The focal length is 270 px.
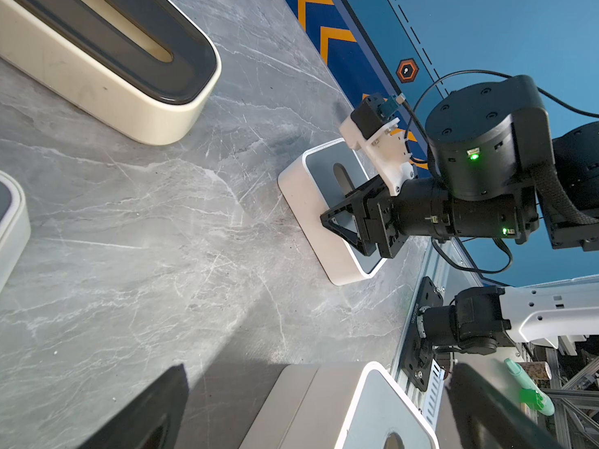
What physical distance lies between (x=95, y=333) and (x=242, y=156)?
233 millimetres

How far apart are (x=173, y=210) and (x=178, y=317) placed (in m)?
0.101

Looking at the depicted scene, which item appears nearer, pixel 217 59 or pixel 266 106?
pixel 217 59

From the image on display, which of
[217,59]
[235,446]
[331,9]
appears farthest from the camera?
[331,9]

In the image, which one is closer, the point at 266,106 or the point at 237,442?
the point at 237,442

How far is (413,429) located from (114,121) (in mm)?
376

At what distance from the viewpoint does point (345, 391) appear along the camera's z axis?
21.8cm

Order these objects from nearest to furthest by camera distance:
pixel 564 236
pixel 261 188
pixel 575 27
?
pixel 564 236 → pixel 261 188 → pixel 575 27

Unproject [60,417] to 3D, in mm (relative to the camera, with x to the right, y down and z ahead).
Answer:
(-165, 126, 204)

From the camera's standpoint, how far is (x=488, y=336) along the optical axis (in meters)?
0.391

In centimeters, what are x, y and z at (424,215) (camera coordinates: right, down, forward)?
(12.5, -0.8, 26.3)

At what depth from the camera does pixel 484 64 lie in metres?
0.496

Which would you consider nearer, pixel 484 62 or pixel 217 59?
pixel 217 59

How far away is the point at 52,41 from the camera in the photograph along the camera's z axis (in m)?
0.214

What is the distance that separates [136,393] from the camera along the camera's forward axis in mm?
232

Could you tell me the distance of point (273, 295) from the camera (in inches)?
13.13

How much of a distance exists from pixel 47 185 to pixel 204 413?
0.225 metres

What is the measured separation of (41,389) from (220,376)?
127 mm

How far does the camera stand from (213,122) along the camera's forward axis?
360 millimetres

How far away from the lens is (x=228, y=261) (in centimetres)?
31.2

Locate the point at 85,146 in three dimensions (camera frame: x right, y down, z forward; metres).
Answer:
(-0.193, -0.066, 0.266)

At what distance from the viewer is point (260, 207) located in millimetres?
363

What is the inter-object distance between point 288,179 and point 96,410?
0.282 metres
